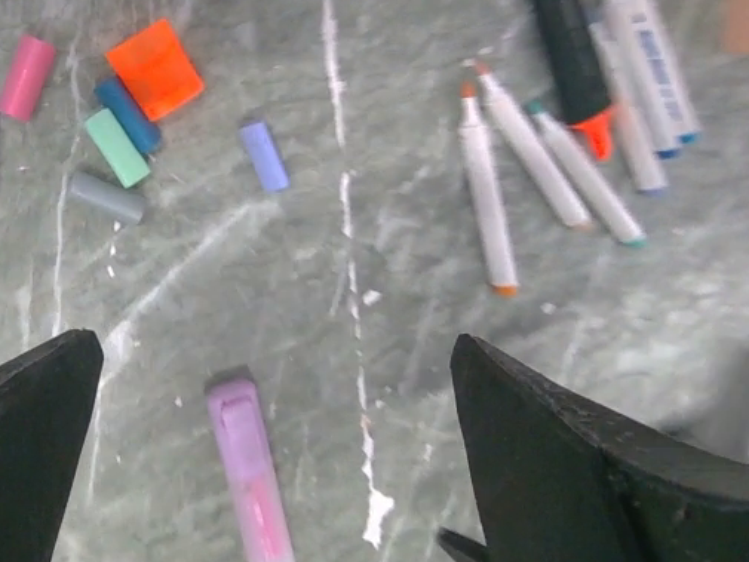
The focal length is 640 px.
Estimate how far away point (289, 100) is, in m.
0.28
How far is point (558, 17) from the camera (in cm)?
30.0
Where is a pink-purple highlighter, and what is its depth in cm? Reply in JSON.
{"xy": [251, 482], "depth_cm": 30.6}
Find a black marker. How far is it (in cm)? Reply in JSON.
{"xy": [570, 46], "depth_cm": 30.4}
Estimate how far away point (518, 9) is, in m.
0.30
